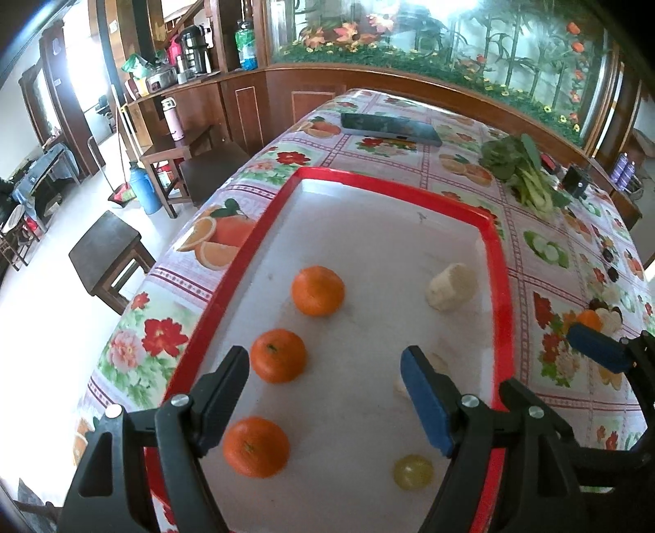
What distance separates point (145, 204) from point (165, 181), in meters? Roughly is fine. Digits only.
0.20
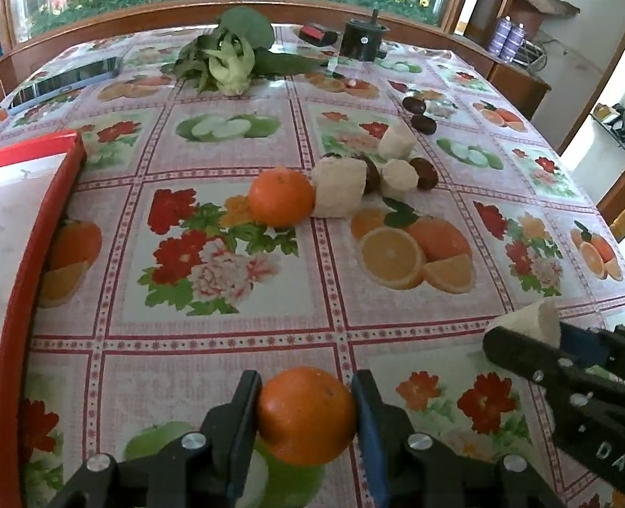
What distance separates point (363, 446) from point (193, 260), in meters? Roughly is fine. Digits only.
0.13
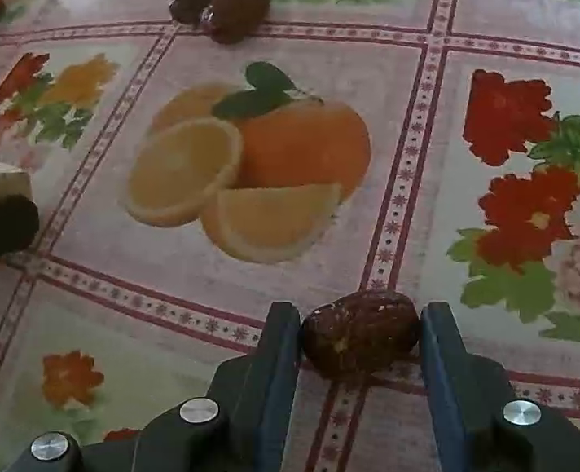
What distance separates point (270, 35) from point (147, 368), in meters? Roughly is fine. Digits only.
0.14
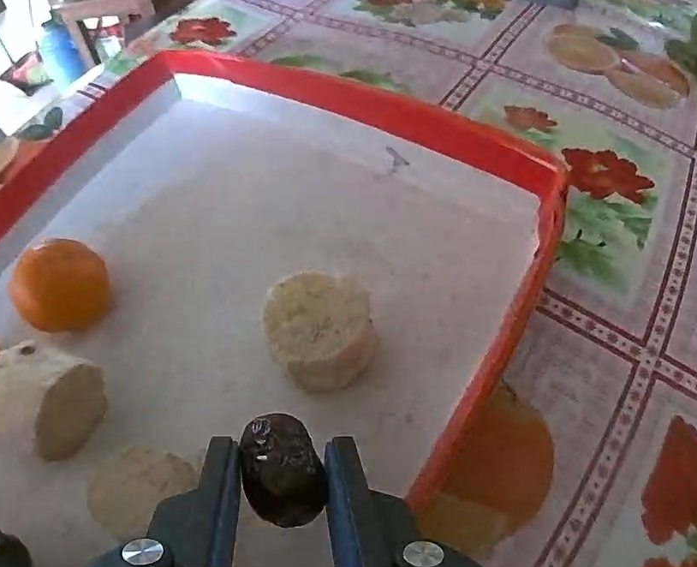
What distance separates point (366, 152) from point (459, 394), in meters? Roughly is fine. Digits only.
0.11
